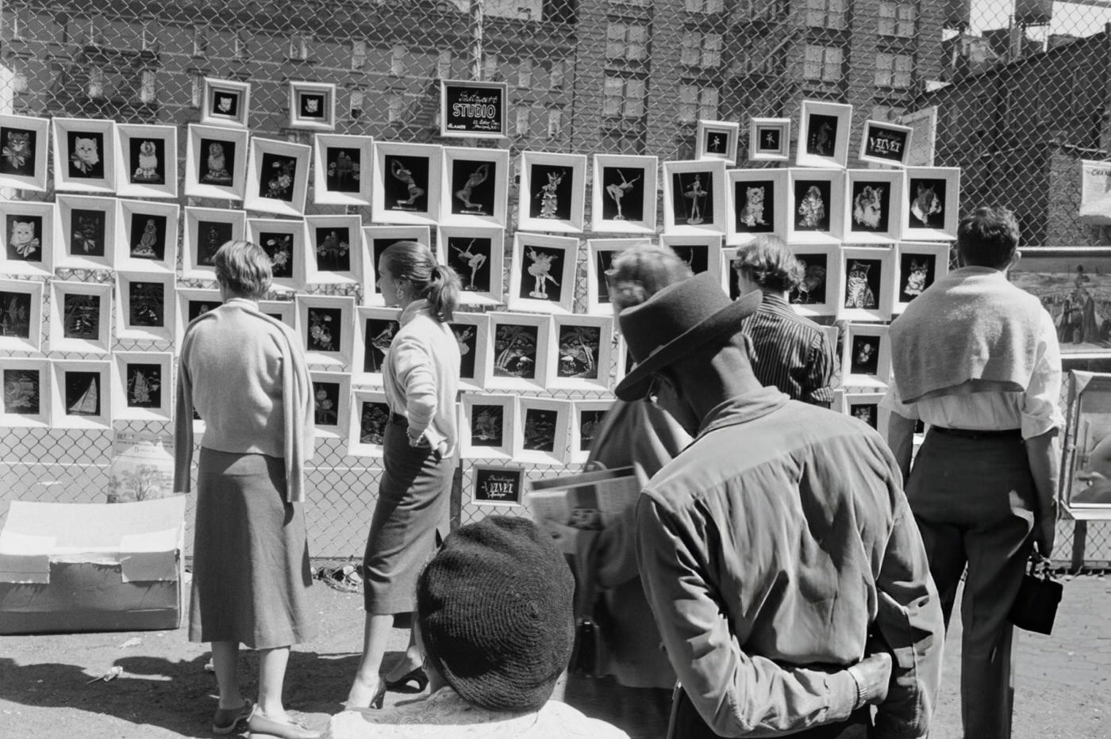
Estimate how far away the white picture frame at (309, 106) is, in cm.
531.2
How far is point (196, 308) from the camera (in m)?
5.359
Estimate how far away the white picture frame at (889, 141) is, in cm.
576.2
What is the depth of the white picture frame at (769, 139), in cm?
564.8
